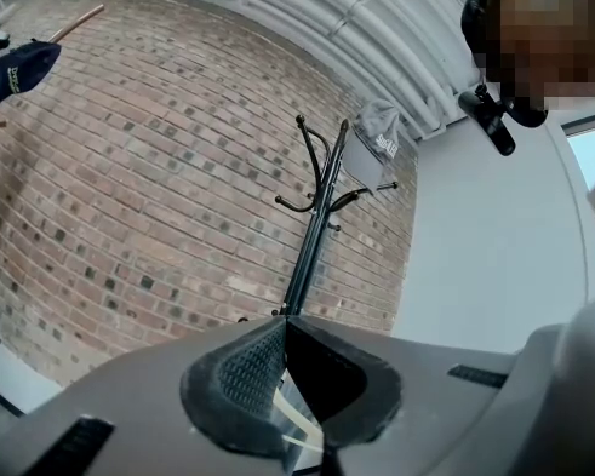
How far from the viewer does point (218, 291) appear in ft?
1.995

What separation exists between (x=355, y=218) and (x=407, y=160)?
2.789 feet

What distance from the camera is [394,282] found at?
1.081m

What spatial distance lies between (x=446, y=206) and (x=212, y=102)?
4.984 feet

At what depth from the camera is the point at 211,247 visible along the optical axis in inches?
23.78

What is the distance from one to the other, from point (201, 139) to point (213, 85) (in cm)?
30.3

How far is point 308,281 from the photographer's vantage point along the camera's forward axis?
44.6 centimetres

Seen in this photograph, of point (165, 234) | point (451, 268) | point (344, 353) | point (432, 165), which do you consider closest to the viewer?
point (344, 353)

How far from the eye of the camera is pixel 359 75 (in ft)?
3.213

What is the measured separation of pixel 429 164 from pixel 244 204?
1521mm

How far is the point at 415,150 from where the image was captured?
1.383 m

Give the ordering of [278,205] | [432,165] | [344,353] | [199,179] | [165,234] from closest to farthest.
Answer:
[344,353] < [165,234] < [199,179] < [278,205] < [432,165]

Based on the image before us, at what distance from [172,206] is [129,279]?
0.291 m

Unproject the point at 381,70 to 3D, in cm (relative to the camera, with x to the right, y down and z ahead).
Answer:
(55.0, -104.7, 84.9)

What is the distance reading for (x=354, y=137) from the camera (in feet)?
1.242

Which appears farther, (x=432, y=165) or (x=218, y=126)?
(x=432, y=165)

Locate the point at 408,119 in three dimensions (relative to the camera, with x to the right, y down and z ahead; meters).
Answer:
(0.860, -0.885, 1.120)

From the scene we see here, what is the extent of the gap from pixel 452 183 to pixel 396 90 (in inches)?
30.33

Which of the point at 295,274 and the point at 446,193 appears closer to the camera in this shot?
the point at 295,274

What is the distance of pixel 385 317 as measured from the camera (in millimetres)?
1034

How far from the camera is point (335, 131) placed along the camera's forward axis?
3.011 ft

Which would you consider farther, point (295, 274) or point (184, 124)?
point (184, 124)

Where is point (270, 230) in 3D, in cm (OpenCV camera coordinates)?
(-10.5, -2.9, 71.5)
